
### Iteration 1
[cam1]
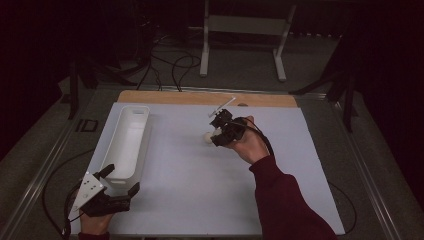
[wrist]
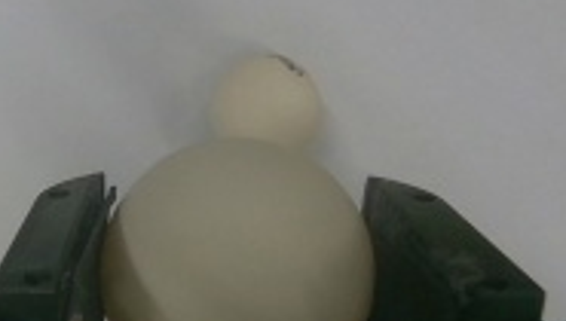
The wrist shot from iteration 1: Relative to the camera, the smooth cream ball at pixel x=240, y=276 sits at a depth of 0.09 metres.
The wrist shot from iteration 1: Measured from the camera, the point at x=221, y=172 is 0.09 metres away.

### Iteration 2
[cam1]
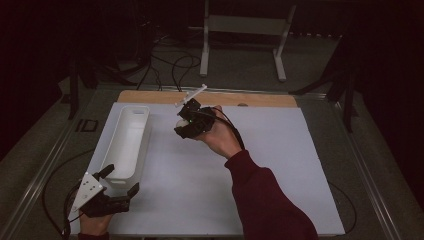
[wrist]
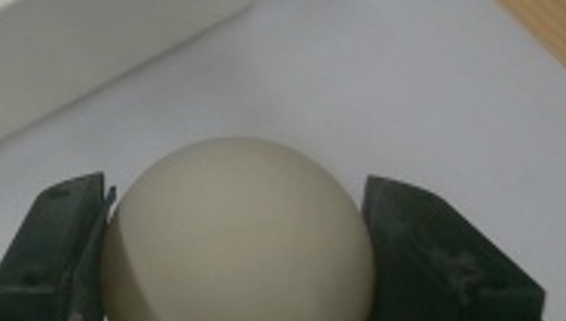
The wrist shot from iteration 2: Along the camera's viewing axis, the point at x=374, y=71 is 0.36 metres out.
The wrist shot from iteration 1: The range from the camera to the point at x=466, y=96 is 0.29 metres.
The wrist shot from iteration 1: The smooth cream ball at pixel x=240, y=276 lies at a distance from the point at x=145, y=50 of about 0.19 metres.
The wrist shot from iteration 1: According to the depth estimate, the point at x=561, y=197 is 0.29 metres from the camera.
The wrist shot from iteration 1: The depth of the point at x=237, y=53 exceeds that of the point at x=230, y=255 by 0.18 metres.
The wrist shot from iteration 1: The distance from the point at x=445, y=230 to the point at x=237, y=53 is 0.19 metres.
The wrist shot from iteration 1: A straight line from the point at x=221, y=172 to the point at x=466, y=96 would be 0.22 metres long.
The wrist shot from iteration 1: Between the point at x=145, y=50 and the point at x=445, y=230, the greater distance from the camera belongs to the point at x=145, y=50.
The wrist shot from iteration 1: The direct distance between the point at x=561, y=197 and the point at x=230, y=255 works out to 0.24 metres.
